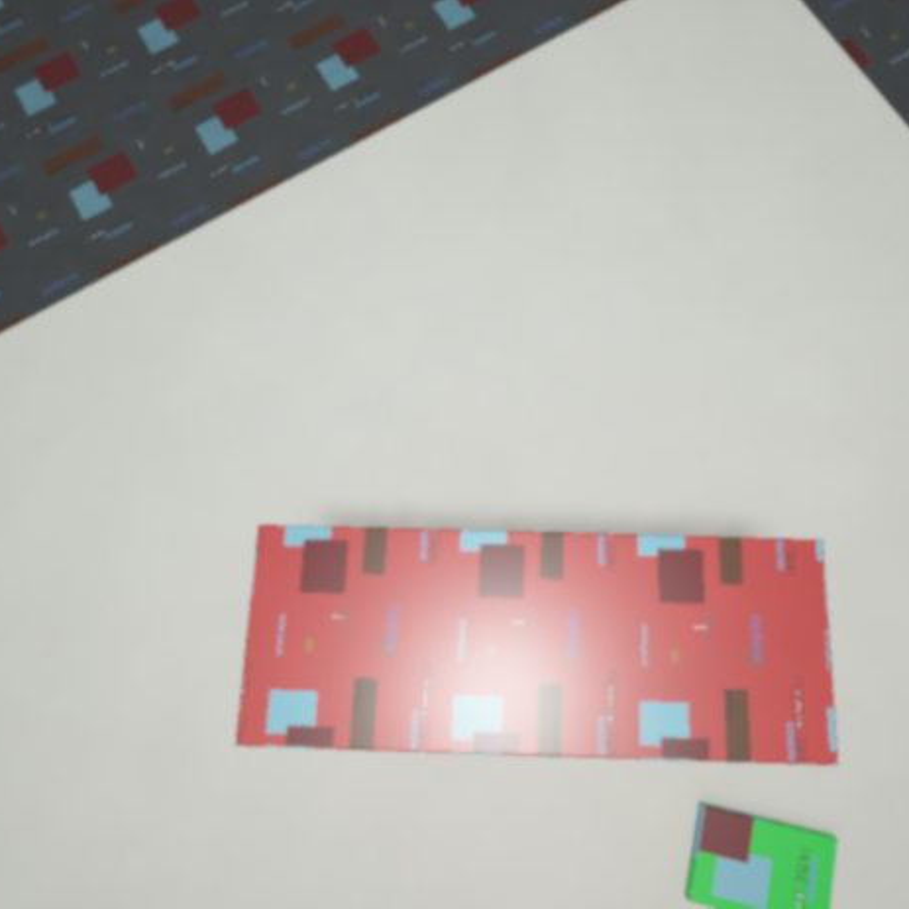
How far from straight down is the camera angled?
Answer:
~13°
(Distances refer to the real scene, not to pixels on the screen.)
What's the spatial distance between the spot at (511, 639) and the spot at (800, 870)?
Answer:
~208 mm
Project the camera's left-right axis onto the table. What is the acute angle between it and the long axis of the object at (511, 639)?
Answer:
~3°
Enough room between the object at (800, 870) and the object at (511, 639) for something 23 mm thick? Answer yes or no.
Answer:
yes
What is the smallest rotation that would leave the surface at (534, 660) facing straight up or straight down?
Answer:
~0°
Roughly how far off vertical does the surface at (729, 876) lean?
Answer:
~90°
